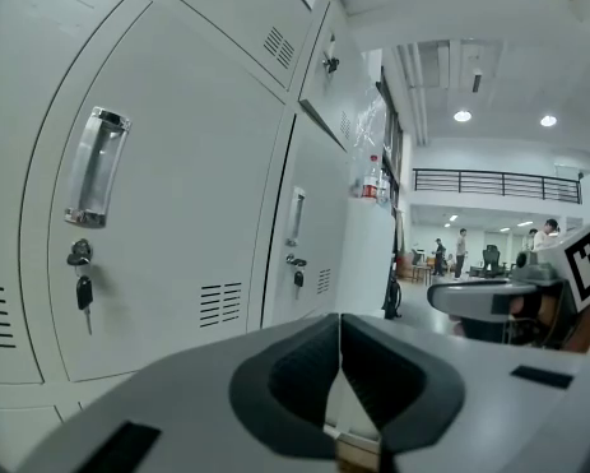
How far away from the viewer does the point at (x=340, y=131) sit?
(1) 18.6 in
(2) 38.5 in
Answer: (1) 18.6 in
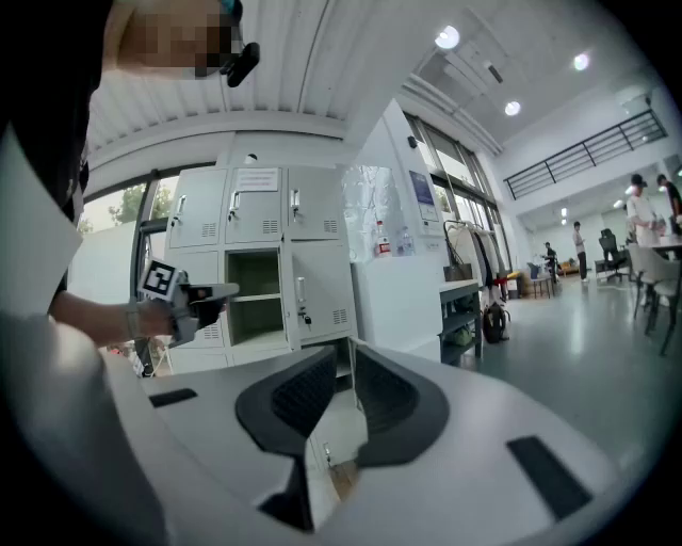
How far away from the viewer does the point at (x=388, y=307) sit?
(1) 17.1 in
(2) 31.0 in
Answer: (2) 31.0 in
